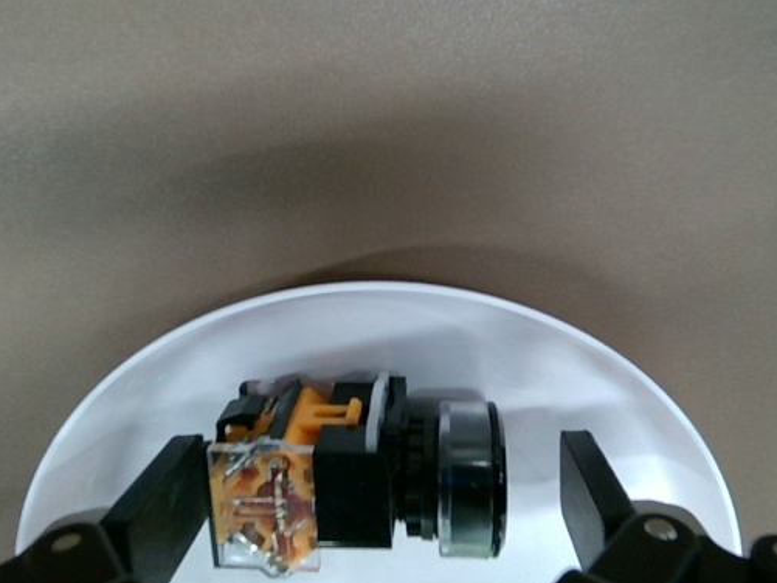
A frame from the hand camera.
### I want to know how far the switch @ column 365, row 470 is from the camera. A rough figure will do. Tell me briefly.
That's 131 millimetres.

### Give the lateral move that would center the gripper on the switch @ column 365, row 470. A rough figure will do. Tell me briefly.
Estimate: 2 millimetres left.

